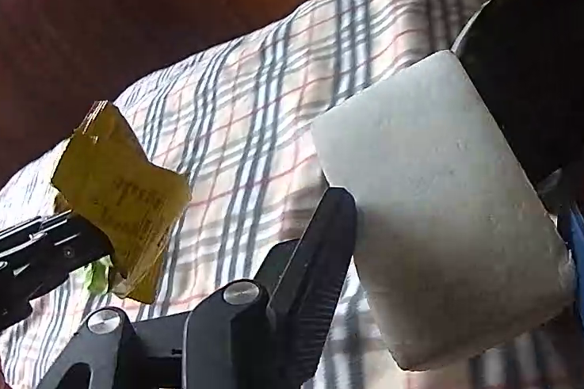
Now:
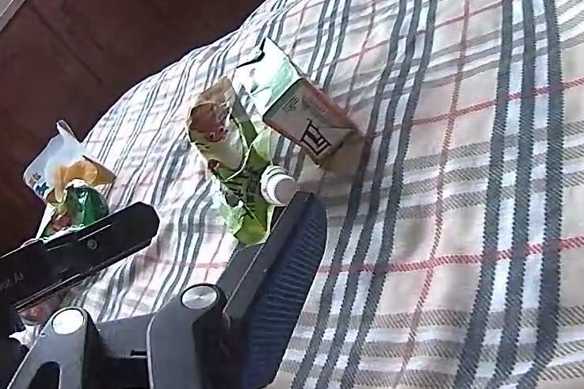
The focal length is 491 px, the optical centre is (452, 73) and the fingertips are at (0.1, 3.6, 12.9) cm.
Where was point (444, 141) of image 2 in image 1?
[201, 221]
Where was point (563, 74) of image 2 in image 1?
[270, 170]
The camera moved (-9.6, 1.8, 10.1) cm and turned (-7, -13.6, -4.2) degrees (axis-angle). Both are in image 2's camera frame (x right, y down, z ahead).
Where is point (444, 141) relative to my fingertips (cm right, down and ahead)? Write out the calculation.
In image 1: (201, 221)
Lens distortion: too large to triangulate
Depth by eye ≈ 22.8 cm
Right of the camera = (x - centre x) * depth / focal length = (444 - 452) * 22.8 / 491 = -0.4 cm
Down from the camera = (y - centre y) * depth / focal length = (141 - 73) * 22.8 / 491 = 3.2 cm
Offset = (right, down, depth) - fingertips = (-0.4, 3.2, 22.8) - (0.1, 3.6, 12.9) = (-0.5, -0.4, 9.9) cm
Is that point where the fingertips would close? no
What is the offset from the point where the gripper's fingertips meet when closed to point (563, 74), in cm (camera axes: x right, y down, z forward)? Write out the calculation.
In image 1: (270, 170)
Lens distortion: too large to triangulate
Depth by eye ≈ 21.9 cm
Right of the camera = (x - centre x) * depth / focal length = (563 - 452) * 21.9 / 491 = 5.0 cm
Down from the camera = (y - centre y) * depth / focal length = (74 - 73) * 21.9 / 491 = 0.0 cm
Offset = (right, down, depth) - fingertips = (5.0, 0.0, 21.9) - (0.1, 3.6, 12.9) = (4.9, -3.6, 9.0) cm
Is that point where the fingertips would close? no
